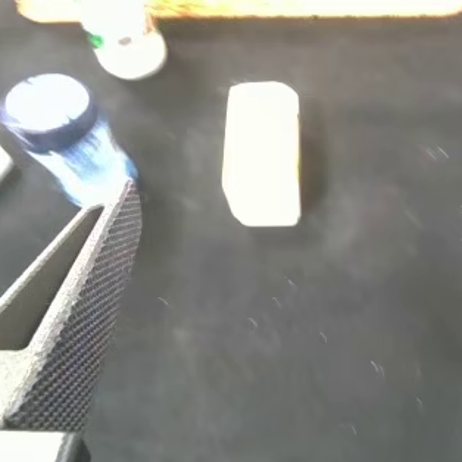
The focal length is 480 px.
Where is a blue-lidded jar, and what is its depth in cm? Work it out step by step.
Position in the image: (53, 118)
Opposite edges: (40, 162), (99, 111)
Apparent size = sqrt((99 - 40)^2 + (162 - 111)^2) = 78 px
Actual size ≈ 4.5 cm
Depth = focal length * actual size / apparent size = 480 * 4.5 / 78 = 27.7 cm
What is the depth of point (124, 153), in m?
0.334
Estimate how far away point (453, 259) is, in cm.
29.0
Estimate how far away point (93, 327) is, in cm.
9.7
